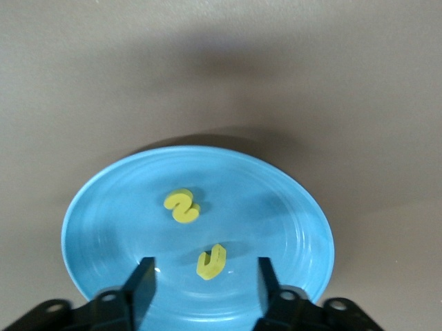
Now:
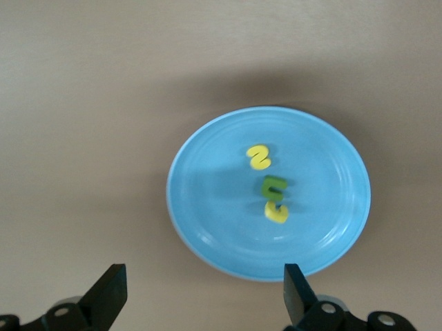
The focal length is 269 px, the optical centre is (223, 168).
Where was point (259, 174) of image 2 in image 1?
[187, 227]
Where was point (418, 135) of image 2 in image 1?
[388, 156]
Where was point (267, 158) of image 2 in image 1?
[193, 206]
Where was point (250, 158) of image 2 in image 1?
[170, 210]
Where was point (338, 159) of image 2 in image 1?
[287, 201]
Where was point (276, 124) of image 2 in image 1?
[196, 163]
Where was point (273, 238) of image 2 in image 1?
[221, 297]
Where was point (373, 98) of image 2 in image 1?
[326, 114]
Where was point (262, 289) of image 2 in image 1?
out of view
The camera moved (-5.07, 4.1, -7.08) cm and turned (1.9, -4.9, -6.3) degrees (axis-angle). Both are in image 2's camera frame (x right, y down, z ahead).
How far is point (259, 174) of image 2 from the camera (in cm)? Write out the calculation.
Same point in image 1: (187, 227)
Lens distortion: small
Without the rotation = (187, 227) rotated by (-1.9, 4.9, 6.3) degrees = (203, 233)
Shift in y = 233 - 174 = 59 px
Pixels from centre = 233 - 168 = 65 px
Depth = (focal length * move down - pixels from centre * move ahead) / shift = (269 * 4.1 - 65 * (-7.08)) / 59 = (1102.9 - (-460.2)) / 59 = 1563.1 / 59 = 26.5 cm
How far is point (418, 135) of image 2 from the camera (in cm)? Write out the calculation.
Same point in image 1: (388, 156)
Lens distortion: small
Without the rotation = (388, 156) rotated by (-1.9, 4.9, 6.3) degrees = (421, 185)
Shift in y = 185 - 135 = 50 px
Pixels from centre = 185 - 168 = 17 px
Depth = (focal length * move down - pixels from centre * move ahead) / shift = (269 * 4.1 - 17 * (-7.08)) / 50 = (1102.9 - (-120.36)) / 50 = 1223.26 / 50 = 24.5 cm
